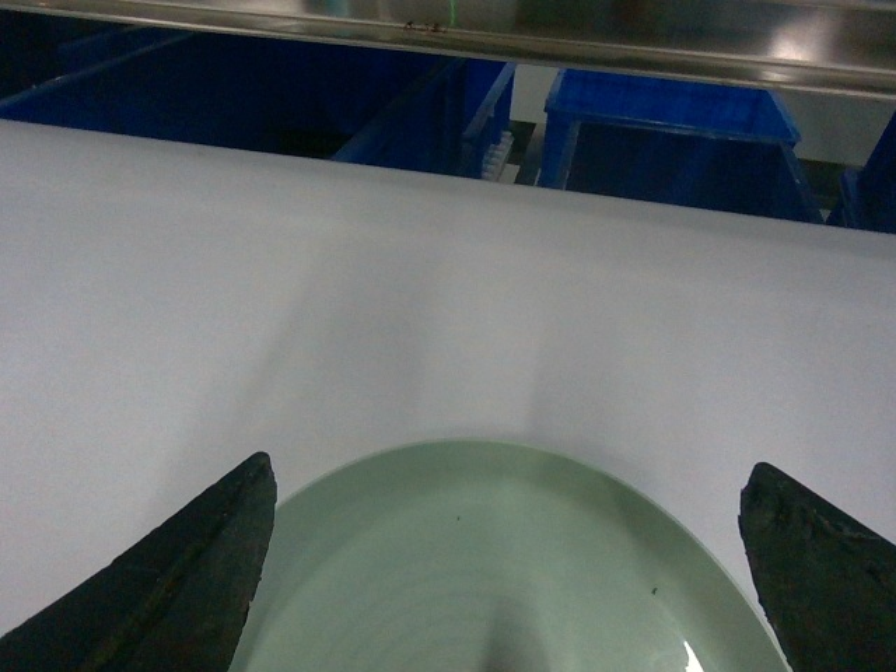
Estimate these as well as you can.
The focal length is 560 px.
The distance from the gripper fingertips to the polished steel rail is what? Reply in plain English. The gap from the gripper tips to the polished steel rail is around 0.223 meters.
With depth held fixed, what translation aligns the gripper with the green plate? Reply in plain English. Pointing the fingers straight at the green plate calls for a shift of 0.011 meters left and 0.082 meters down.
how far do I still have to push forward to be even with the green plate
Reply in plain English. Projected onto the approach axis, the distance from the fingertips to the green plate comes to 0.049 meters.
